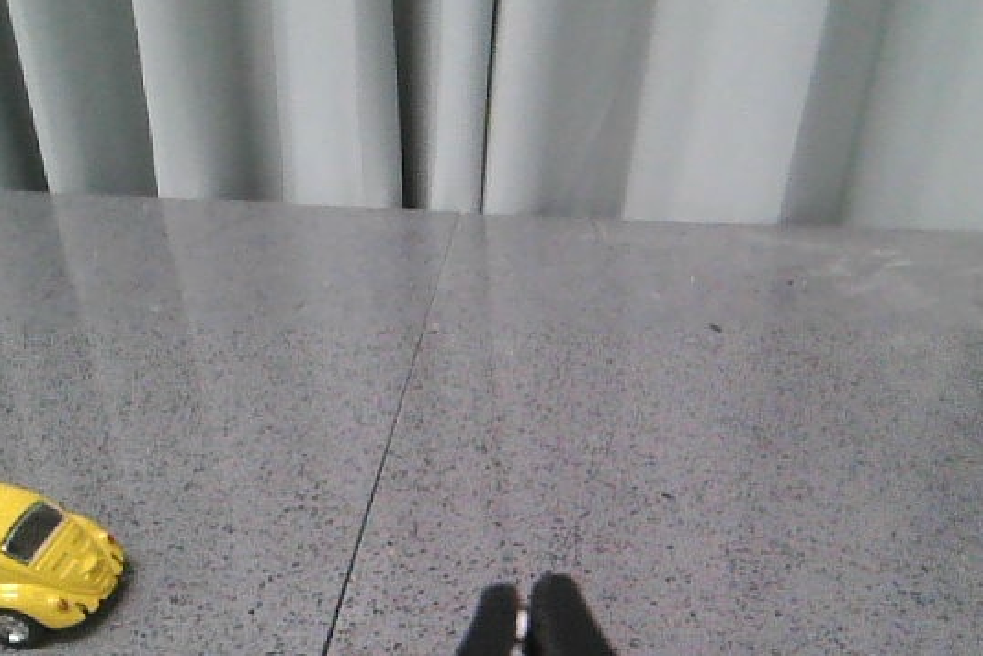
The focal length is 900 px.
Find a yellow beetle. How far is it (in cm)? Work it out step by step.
Pixel: (22, 561)
Opposite edges: (34, 491), (34, 634)
Size in the image = 634 - 491 = 143 px
Real size ~ 4.8 cm
Distance from the camera = focal length * real size / size in the image = 900 * 4.8 / 143 = 30.2 cm
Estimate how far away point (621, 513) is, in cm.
36.7
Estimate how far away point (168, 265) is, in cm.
57.6
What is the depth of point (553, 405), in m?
0.44
